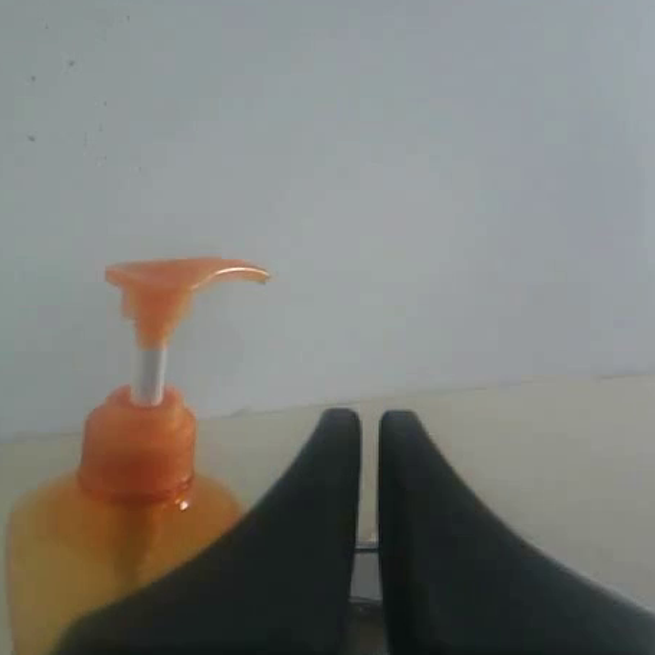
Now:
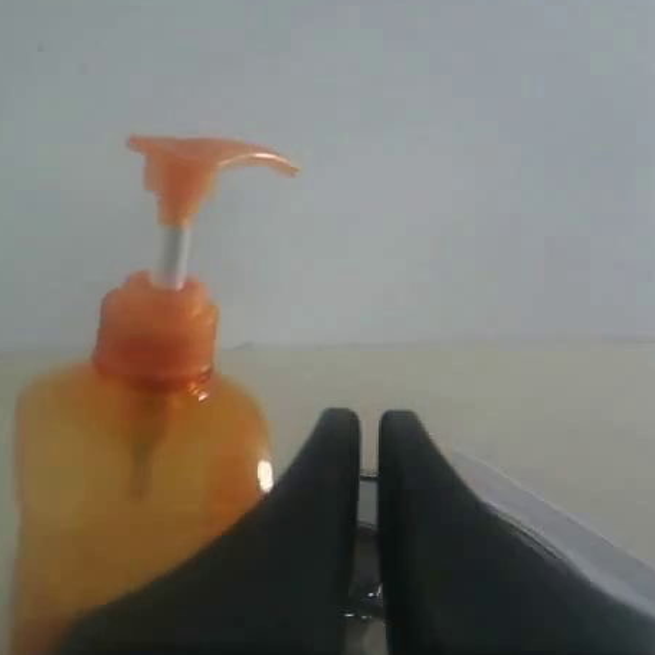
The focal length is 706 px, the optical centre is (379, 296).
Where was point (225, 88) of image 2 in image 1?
[206, 167]
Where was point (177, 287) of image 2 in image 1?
[156, 402]
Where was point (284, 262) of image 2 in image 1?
[274, 327]
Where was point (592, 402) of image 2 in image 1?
[590, 443]
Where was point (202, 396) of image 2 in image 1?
[184, 505]
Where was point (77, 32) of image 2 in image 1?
[60, 126]
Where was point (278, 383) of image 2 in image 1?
[275, 449]
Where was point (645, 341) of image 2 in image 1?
[640, 376]
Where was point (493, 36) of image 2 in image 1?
[462, 97]
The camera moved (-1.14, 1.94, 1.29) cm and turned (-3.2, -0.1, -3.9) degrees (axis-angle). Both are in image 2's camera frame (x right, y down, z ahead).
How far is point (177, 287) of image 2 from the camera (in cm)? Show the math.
Match in image 1: (156, 402)
Lens distortion: small
With the camera's turn undone = (156, 402) rotated by (3.2, 0.1, 3.9) degrees = (153, 347)
Disparity in y = 347 - 287 = 60 px
Pixels from centre = 347 - 296 = 51 px
Depth = (focal length * move down - pixels from centre * move ahead) / disparity = (706 * 1.94 - 51 * 1.29) / 60 = (1369.64 - 65.79) / 60 = 1303.85 / 60 = 21.7 cm
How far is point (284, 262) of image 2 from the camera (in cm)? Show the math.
Match in image 1: (274, 327)
Lens distortion: small
With the camera's turn undone = (274, 327) rotated by (3.2, 0.1, 3.9) degrees = (275, 280)
Disparity in y = 280 - 262 = 18 px
Pixels from centre = 280 - 296 = -16 px
Depth = (focal length * move down - pixels from centre * move ahead) / disparity = (706 * 1.94 - (-16) * 1.29) / 18 = (1369.64 - (-20.64)) / 18 = 1390.28 / 18 = 77.2 cm
